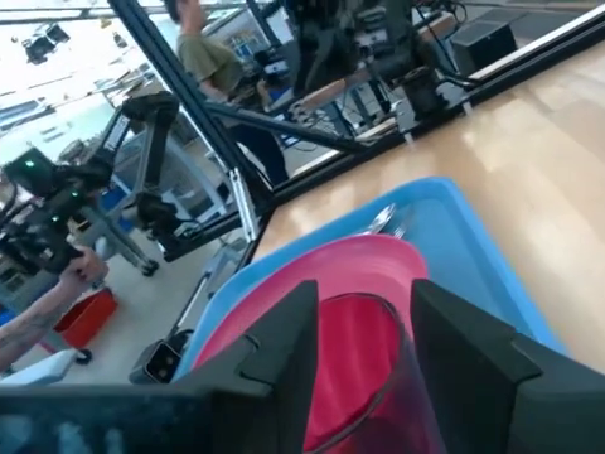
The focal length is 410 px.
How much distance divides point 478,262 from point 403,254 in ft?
0.23

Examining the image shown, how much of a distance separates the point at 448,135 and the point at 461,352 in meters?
0.62

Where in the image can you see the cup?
(366, 366)

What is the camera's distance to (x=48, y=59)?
4.33 meters

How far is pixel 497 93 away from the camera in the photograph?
25.94 inches

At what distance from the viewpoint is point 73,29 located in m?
4.34

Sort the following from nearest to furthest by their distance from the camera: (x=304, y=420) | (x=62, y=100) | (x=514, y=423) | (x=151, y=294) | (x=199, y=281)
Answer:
(x=514, y=423) → (x=304, y=420) → (x=199, y=281) → (x=151, y=294) → (x=62, y=100)

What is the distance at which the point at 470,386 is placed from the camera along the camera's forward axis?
75 millimetres

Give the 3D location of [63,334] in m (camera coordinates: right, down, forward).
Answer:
(-1.918, 0.871, 3.424)

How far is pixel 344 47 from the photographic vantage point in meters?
0.48

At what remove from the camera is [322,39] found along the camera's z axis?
1.600 feet

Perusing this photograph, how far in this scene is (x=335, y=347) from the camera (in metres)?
0.23

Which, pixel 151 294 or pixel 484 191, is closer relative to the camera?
pixel 484 191

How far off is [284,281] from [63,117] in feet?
15.89

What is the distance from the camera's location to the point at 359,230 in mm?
537

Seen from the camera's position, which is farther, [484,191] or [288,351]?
[484,191]

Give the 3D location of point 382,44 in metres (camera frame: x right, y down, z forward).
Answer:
(0.098, -0.220, 0.484)

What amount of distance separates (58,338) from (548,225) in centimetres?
383.3
